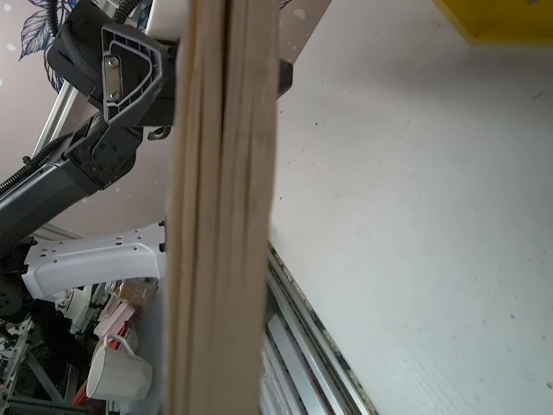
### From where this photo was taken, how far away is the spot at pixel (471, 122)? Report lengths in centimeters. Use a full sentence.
The spot at pixel (471, 122) has a depth from the camera of 36.1 centimeters.

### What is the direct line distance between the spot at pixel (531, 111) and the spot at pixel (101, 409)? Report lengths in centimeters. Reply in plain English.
Straight-line distance, the spot at pixel (531, 111) to the spot at pixel (101, 409): 153.3 centimeters.

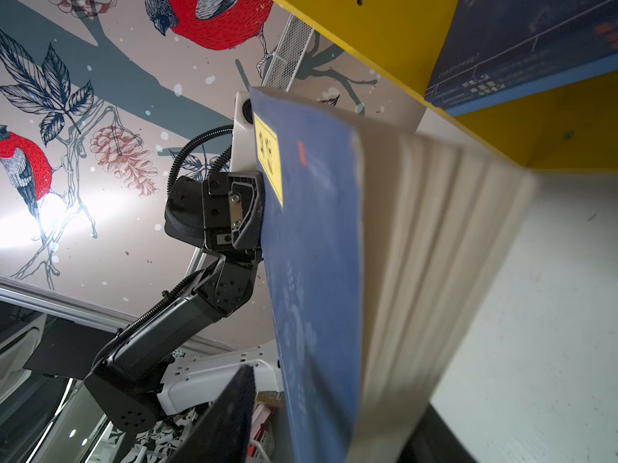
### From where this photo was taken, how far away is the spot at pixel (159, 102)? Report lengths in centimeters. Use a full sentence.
The spot at pixel (159, 102) has a depth from the camera of 61.6 centimeters.

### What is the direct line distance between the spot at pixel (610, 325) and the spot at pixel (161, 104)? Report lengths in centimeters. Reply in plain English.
Straight-line distance, the spot at pixel (610, 325) to the spot at pixel (161, 104): 79.8 centimeters.

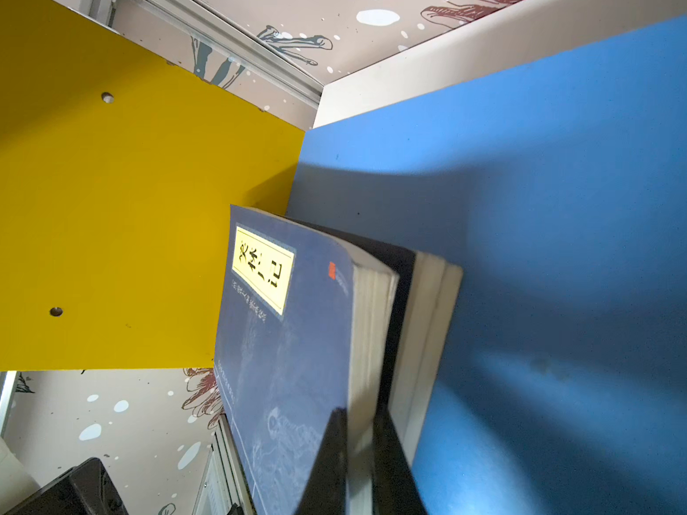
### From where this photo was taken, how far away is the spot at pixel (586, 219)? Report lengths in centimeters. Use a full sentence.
The spot at pixel (586, 219) has a depth from the camera of 7.9 centimeters.

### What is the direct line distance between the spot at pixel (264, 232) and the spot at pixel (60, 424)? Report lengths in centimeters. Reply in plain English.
Straight-line distance, the spot at pixel (264, 232) to the spot at pixel (60, 424): 68.4 centimeters.

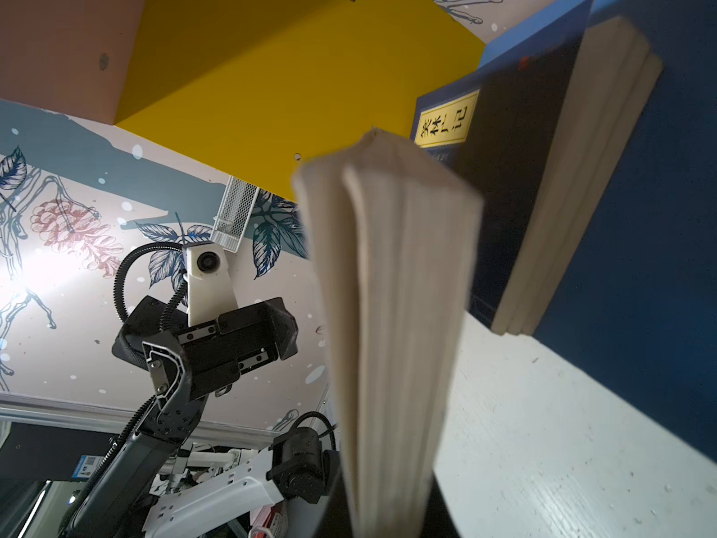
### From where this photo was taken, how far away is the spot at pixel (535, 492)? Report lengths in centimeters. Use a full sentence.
The spot at pixel (535, 492) has a depth from the camera of 25.5 centimeters.

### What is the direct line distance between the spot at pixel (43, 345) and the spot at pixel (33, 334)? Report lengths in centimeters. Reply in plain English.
Straight-line distance, the spot at pixel (43, 345) to the spot at pixel (33, 334): 2.8 centimeters.

